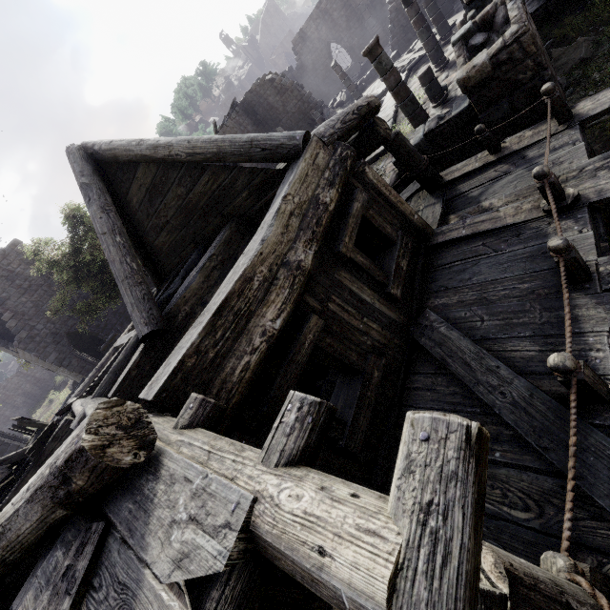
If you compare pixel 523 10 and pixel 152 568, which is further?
pixel 523 10

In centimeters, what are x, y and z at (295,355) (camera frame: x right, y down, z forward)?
(-11, 60, 360)

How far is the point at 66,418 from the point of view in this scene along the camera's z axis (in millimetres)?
7191

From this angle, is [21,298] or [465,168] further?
[21,298]

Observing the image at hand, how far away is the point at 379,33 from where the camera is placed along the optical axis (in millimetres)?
28750

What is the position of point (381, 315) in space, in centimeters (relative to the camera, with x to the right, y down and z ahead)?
(119, 17, 472)

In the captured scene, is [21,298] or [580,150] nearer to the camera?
[580,150]

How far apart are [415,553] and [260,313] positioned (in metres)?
2.70

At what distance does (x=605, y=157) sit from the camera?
4.63 m

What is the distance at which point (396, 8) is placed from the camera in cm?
2052

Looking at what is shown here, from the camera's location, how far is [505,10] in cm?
642

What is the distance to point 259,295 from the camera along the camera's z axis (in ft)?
11.5

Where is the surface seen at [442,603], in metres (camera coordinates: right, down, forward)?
(0.42, 0.90, 0.92)

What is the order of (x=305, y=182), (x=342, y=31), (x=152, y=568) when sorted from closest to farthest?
(x=152, y=568) < (x=305, y=182) < (x=342, y=31)

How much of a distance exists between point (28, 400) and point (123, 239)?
55.0m

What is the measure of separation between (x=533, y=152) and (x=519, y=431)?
5304 millimetres

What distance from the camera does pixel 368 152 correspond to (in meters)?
6.75

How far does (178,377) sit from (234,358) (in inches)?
22.4

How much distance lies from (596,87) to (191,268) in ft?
37.5

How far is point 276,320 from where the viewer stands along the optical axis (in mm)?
3486

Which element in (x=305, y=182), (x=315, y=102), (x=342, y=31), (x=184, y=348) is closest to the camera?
(x=184, y=348)

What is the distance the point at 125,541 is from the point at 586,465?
12.0 ft

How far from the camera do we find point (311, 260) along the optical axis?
13.0 feet
